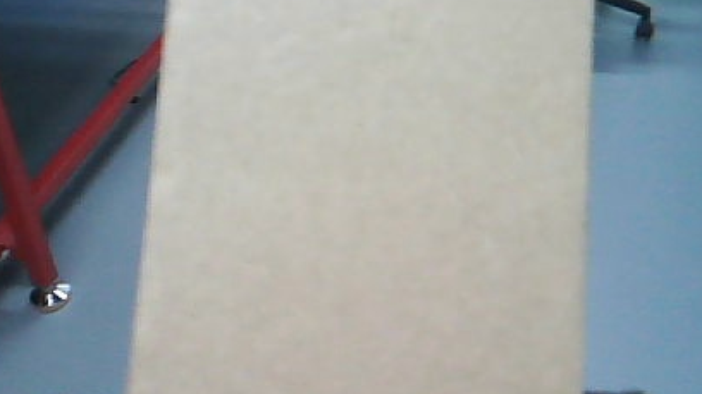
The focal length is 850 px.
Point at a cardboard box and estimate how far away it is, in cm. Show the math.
Position in the image: (360, 231)
Endpoints: (145, 241), (585, 254)
Span in the image = sqrt((585 - 145)**2 + (254 - 241)**2) = 440 px
Real span ~ 4.6 cm
Distance = focal length * real span / span in the image = 850 * 4.6 / 440 = 8.9 cm
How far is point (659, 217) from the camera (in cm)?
181.8
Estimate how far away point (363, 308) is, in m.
0.087
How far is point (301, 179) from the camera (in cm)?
9.0
